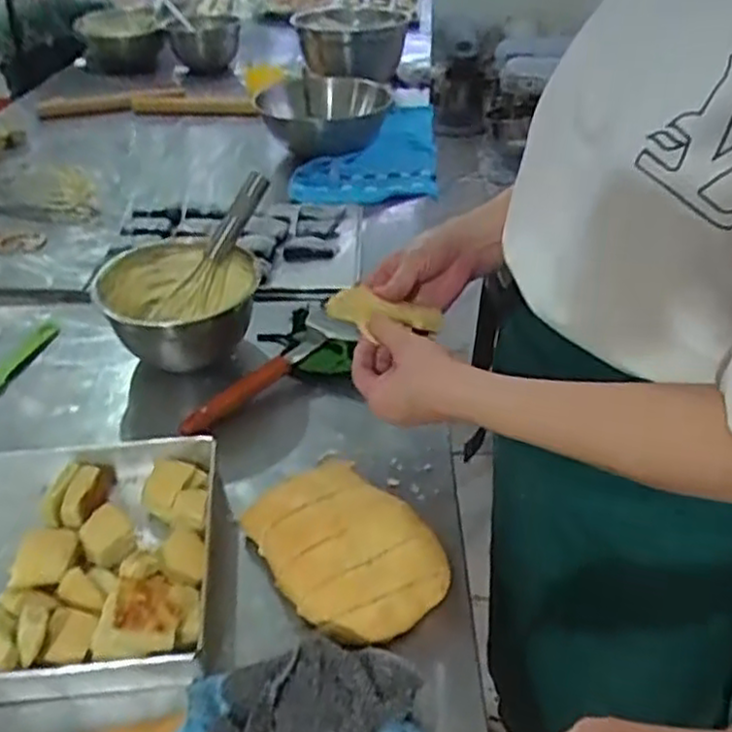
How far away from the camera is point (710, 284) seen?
1.462 ft

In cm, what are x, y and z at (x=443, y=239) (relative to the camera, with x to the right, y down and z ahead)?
(7.2, -11.8, 68.3)

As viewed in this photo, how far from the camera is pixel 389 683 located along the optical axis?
0.48m

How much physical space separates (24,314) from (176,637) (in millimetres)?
568

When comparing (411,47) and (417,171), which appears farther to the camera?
(411,47)

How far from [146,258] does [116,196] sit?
0.37 meters

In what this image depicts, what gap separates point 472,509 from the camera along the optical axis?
4.752 feet

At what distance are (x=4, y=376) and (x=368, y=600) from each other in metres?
0.48

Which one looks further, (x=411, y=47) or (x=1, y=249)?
(x=411, y=47)

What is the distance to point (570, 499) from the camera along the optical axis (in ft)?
1.96

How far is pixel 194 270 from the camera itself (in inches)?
32.84

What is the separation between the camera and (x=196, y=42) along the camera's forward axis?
1707mm

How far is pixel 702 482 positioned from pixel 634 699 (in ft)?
1.14

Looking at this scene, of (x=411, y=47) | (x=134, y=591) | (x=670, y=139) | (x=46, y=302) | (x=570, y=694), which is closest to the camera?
(x=670, y=139)

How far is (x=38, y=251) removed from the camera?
1.02 meters

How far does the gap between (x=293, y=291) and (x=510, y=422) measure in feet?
1.53

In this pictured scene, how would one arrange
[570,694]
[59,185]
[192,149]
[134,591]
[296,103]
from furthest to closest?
[192,149] → [296,103] → [59,185] → [570,694] → [134,591]

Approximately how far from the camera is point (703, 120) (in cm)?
40.2

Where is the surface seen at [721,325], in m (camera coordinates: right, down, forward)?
(0.228, -0.026, 0.469)

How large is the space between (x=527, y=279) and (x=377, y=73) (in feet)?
3.83

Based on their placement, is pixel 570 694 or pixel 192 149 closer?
pixel 570 694

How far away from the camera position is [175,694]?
0.52 m

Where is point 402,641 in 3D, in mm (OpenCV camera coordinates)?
(27, 203, 540)
